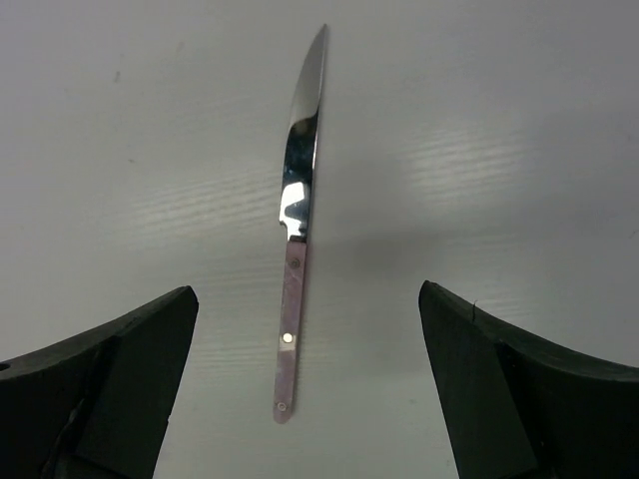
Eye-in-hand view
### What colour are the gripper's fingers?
Black

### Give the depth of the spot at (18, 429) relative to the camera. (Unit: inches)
2.4 inches

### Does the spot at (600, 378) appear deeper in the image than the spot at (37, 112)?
no

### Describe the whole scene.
A single knife with a shiny metal blade and a pinkish-brown handle lies on a plain pale grey surface, its tip pointing towards the top of the photo. Two dark gripper fingers reach in from the lower left and lower right corners.

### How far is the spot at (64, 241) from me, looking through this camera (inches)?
10.0 inches

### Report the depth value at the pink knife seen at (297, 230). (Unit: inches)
9.1 inches

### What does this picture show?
A knife lying on a pale grey surface, seen between the two dark fingers of a gripper.

